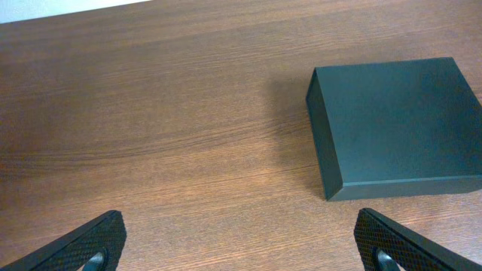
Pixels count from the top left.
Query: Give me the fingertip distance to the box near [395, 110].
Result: About 0.316 m straight-line.
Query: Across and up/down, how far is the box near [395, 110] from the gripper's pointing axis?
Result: The gripper should go 0.206 m to the right and 0.040 m down.
